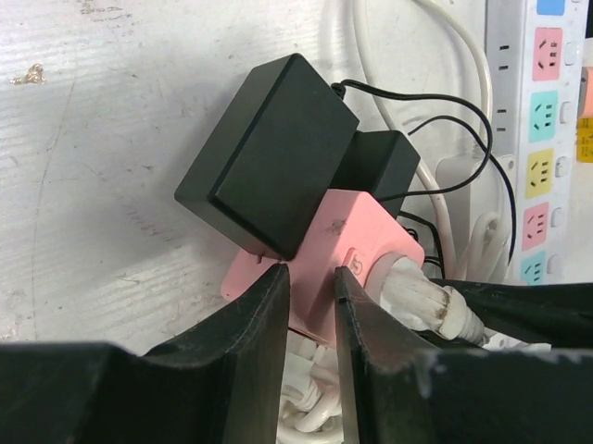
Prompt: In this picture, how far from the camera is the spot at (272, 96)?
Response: approximately 14.9 centimeters

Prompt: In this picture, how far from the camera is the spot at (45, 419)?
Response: approximately 3.2 centimeters

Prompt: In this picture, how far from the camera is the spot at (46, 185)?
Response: approximately 17.1 centimeters

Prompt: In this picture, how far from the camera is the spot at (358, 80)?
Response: approximately 22.8 centimeters

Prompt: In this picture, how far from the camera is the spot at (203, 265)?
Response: approximately 21.0 centimeters

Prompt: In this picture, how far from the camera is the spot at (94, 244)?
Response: approximately 18.4 centimeters

